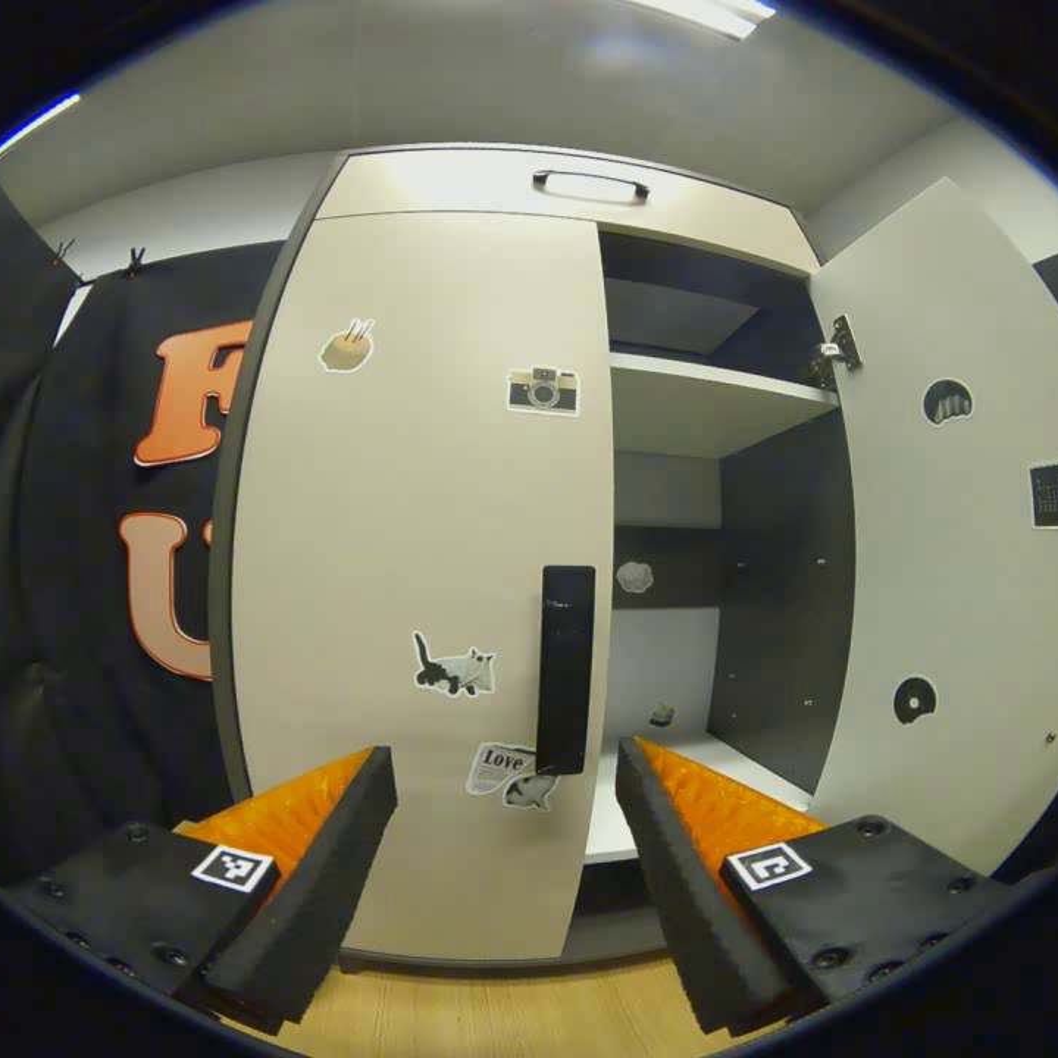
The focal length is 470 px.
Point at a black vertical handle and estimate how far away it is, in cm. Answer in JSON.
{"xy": [565, 578], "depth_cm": 24.8}
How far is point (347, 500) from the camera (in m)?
0.281
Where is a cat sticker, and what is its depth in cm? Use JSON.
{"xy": [460, 673], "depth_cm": 27.6}
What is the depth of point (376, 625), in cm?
27.6
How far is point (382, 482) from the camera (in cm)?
28.4
